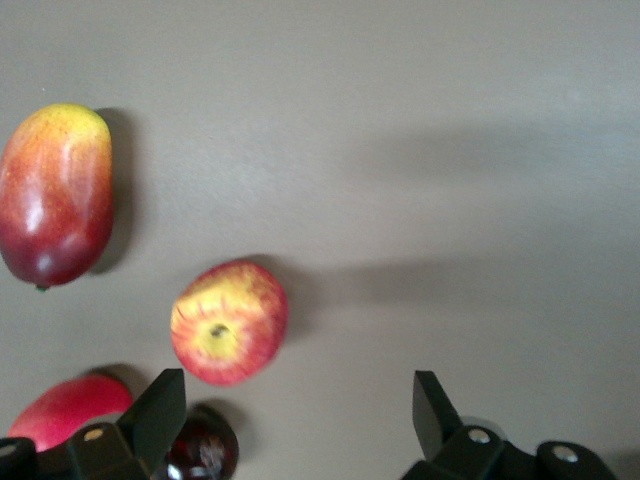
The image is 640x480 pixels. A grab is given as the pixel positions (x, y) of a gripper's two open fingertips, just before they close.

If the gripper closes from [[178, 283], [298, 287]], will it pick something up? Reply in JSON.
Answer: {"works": true}

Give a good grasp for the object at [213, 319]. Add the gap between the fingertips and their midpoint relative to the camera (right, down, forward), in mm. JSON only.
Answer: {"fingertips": [[184, 270], [289, 358]], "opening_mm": 90, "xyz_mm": [-57, 47, 255]}

